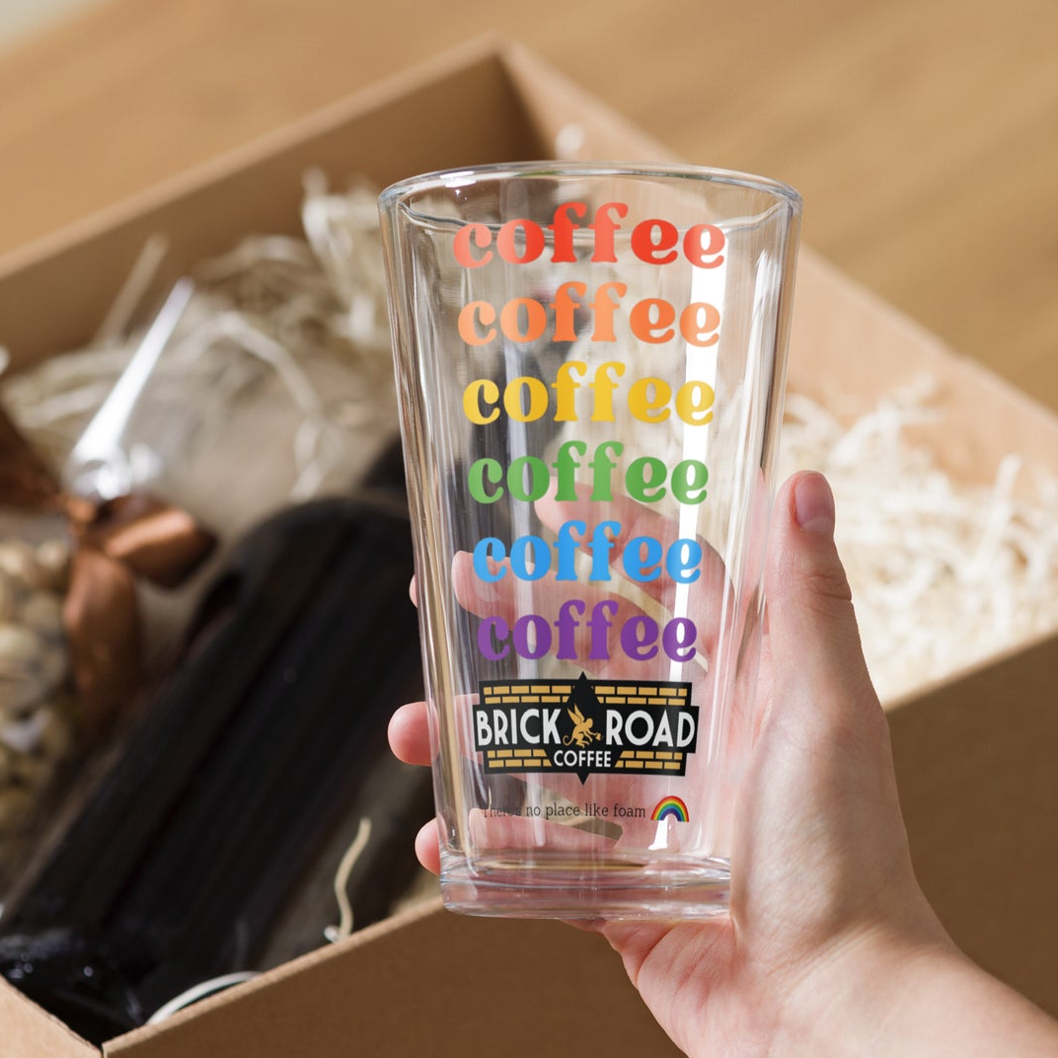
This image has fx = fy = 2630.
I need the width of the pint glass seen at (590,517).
About 7.1 cm
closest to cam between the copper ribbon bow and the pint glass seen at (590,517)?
The pint glass
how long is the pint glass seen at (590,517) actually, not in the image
About 15.0 cm
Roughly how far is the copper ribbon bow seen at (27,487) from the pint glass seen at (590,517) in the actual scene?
About 29.3 cm
